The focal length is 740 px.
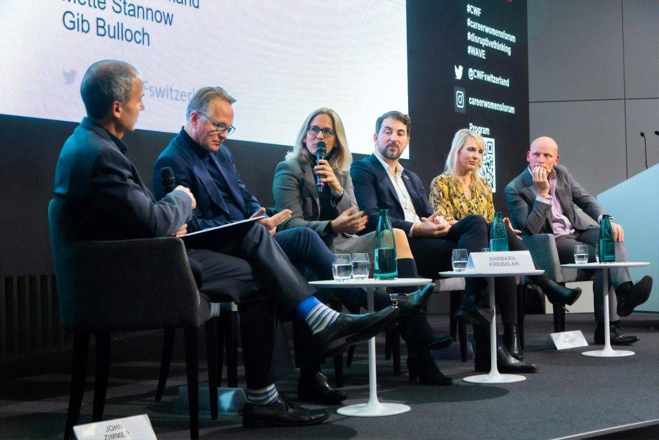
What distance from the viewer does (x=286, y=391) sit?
9.92ft

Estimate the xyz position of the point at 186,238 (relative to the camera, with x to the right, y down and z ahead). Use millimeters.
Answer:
(-439, 57, 2271)

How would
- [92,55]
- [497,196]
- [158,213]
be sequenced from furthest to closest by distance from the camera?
1. [497,196]
2. [92,55]
3. [158,213]

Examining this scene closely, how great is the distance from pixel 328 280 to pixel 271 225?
32 cm

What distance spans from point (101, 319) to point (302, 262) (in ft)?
2.91

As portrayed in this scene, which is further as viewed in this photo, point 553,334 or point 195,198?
point 553,334

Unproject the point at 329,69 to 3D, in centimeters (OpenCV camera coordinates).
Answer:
(0, -94, 461)

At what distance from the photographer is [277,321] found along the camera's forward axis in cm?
232

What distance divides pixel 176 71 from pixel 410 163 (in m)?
2.48

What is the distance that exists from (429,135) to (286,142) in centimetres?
195

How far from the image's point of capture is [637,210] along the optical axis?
208 inches

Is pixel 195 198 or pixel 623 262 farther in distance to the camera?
pixel 623 262

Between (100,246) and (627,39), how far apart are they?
22.4 ft

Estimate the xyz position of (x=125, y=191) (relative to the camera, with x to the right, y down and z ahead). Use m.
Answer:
(-0.56, -0.08, 2.05)

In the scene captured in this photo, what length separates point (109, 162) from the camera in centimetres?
206

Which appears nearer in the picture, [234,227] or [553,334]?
[234,227]

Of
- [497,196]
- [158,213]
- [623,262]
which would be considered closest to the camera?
[158,213]

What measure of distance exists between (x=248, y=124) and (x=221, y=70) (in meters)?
0.34

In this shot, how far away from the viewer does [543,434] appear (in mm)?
2111

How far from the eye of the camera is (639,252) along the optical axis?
5.26 metres

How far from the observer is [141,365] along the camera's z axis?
3775 mm

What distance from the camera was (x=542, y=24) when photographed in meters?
7.64

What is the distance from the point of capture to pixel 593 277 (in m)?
4.34
